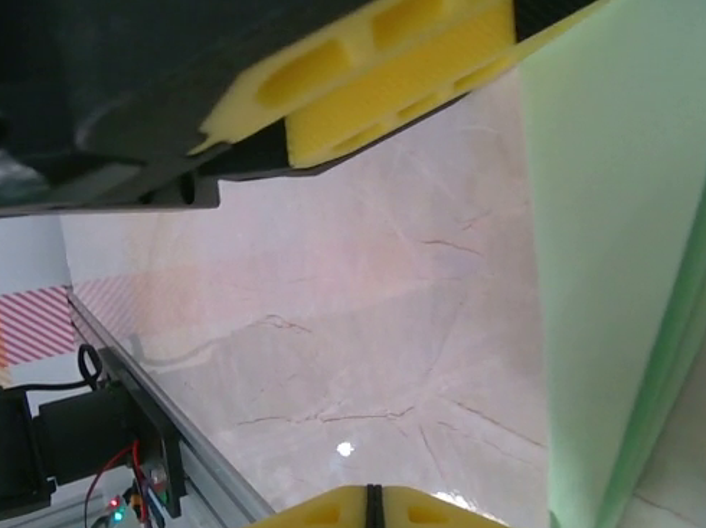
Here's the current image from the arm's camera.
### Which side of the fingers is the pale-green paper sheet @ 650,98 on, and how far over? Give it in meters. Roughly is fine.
0.04 m to the right

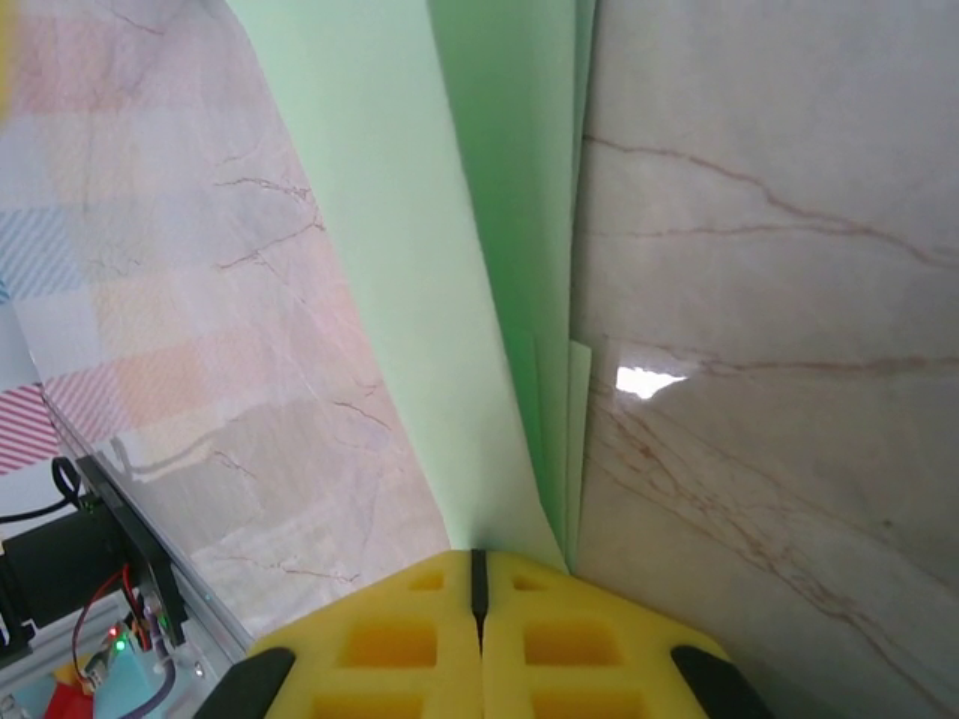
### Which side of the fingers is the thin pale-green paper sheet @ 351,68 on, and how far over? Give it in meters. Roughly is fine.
0.02 m to the left

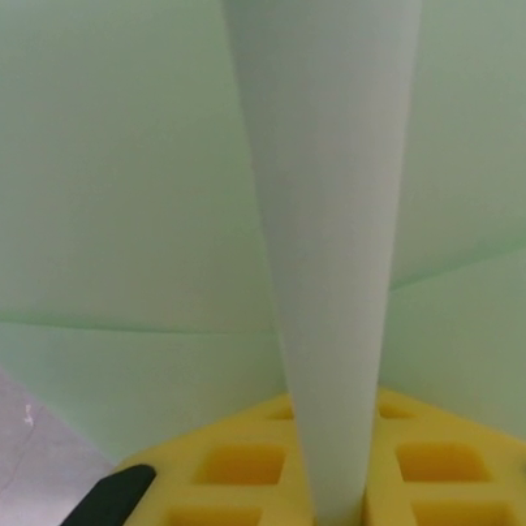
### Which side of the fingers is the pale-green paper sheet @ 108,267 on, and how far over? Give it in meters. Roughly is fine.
0.04 m to the left

